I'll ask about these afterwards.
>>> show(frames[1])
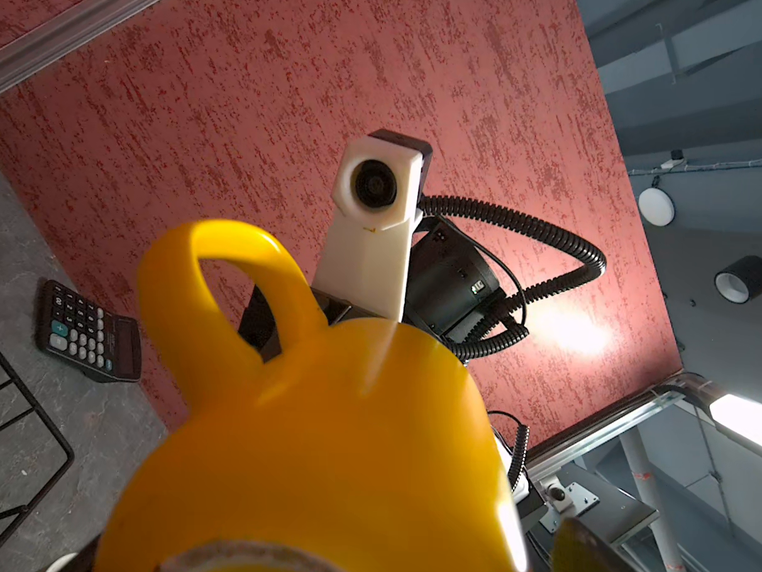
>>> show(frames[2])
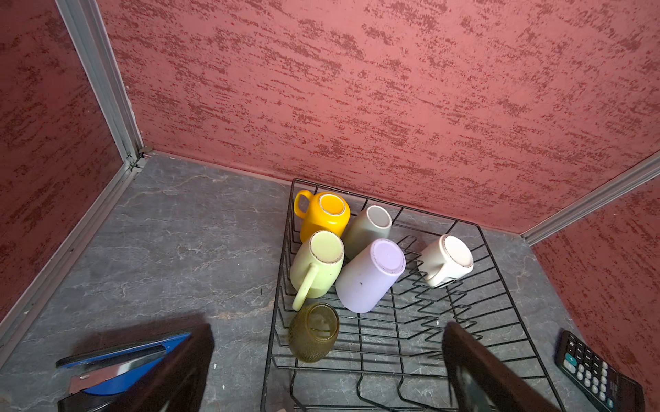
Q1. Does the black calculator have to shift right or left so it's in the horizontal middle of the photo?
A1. left

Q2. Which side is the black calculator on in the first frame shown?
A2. left

